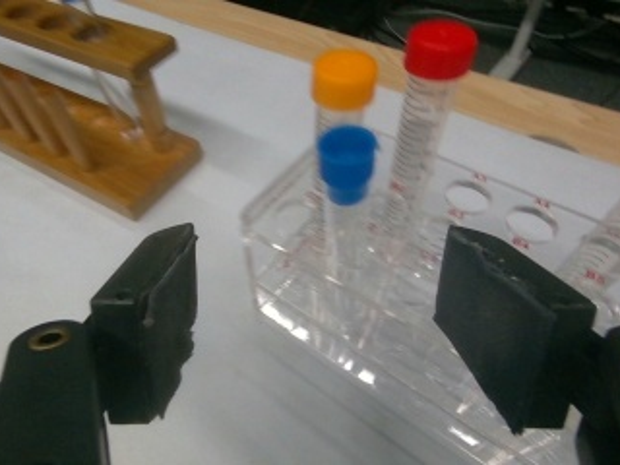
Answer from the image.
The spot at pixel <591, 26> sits 163.4 centimetres from the camera.
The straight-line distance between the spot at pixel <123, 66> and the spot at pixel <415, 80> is 14.6 centimetres.
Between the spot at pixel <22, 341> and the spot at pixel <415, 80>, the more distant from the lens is the spot at pixel <415, 80>.
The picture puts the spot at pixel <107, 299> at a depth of 6.4 centimetres.
